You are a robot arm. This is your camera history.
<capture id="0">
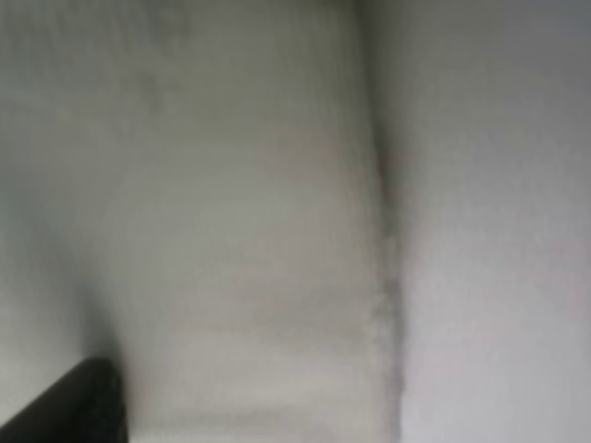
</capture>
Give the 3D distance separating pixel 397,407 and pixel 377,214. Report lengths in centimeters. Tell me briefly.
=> Just about 3.8 centimeters.
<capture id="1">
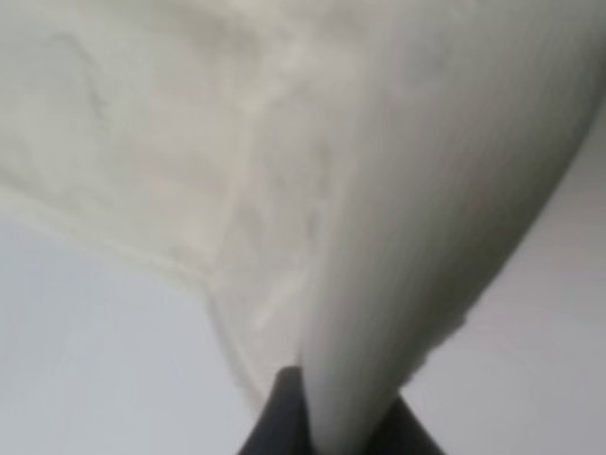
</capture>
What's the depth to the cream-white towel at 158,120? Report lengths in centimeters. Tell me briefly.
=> Somewhere near 20.0 centimeters.
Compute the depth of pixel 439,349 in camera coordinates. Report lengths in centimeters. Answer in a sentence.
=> I'd say 18.9 centimeters.
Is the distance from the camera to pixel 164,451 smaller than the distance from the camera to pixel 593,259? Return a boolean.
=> False
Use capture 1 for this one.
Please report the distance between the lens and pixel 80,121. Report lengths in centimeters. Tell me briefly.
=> Close to 20.6 centimeters.
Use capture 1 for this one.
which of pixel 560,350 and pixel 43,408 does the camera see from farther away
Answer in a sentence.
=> It would be pixel 43,408.
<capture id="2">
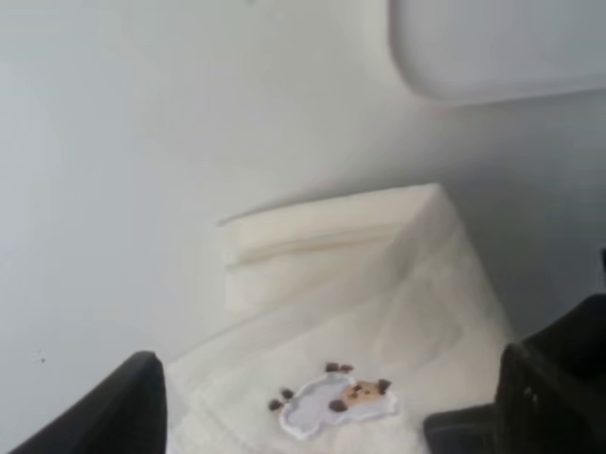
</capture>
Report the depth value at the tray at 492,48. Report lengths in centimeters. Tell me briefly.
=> About 27.1 centimeters.
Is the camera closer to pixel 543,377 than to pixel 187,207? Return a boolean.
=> True
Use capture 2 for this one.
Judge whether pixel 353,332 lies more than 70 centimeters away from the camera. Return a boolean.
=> False
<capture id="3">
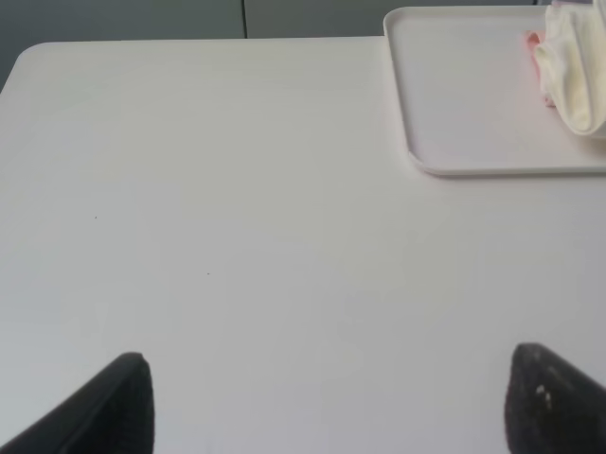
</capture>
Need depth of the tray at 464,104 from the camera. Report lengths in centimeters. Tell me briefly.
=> Depth: 59.0 centimeters.
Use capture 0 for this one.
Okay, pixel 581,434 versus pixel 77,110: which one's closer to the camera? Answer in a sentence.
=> It's pixel 77,110.
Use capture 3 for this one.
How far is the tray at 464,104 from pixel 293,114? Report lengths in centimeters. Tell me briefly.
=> About 17.7 centimeters, straight-line.
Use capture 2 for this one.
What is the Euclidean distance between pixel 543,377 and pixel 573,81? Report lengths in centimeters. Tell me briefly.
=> Straight line: 23.0 centimeters.
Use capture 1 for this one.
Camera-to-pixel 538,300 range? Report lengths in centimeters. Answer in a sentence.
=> The depth is 17.9 centimeters.
